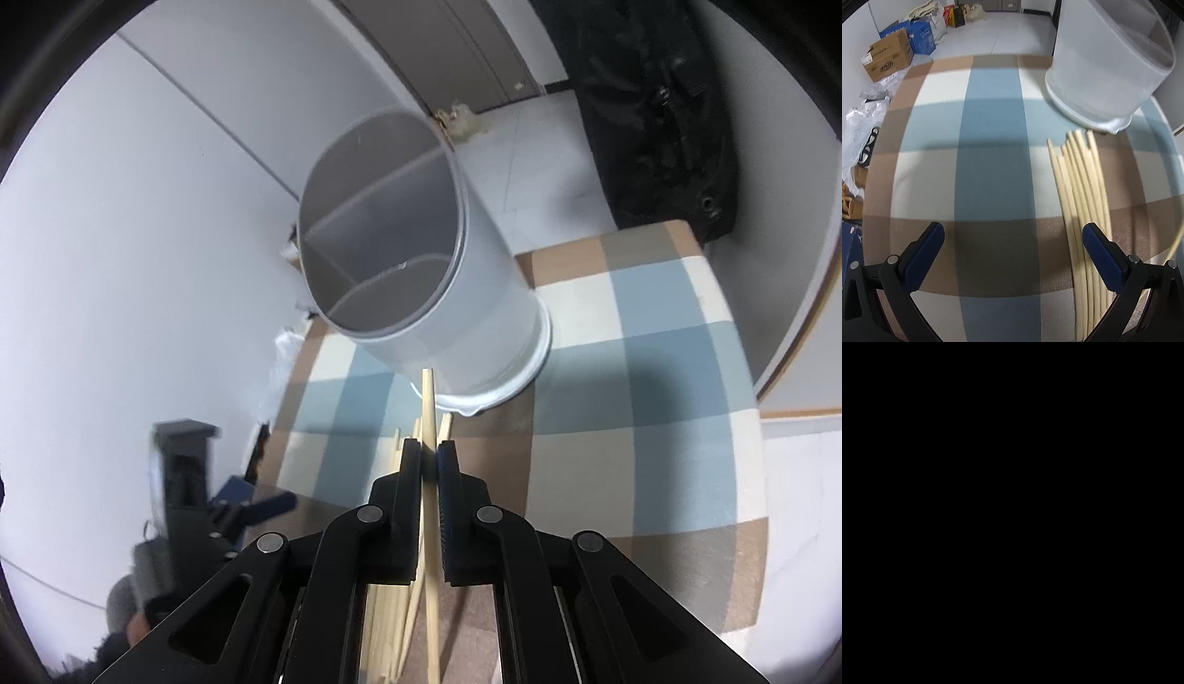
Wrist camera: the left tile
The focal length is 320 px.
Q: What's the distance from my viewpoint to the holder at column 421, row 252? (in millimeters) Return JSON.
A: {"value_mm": 185}
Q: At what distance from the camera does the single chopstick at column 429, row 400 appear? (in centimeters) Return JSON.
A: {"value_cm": 13.1}
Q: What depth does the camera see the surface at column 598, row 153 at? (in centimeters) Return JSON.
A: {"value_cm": 27.0}
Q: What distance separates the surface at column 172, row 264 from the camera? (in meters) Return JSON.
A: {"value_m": 0.758}
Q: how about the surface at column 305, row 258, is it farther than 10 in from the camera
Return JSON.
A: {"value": false}
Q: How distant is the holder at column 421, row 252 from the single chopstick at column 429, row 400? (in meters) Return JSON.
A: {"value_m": 0.097}
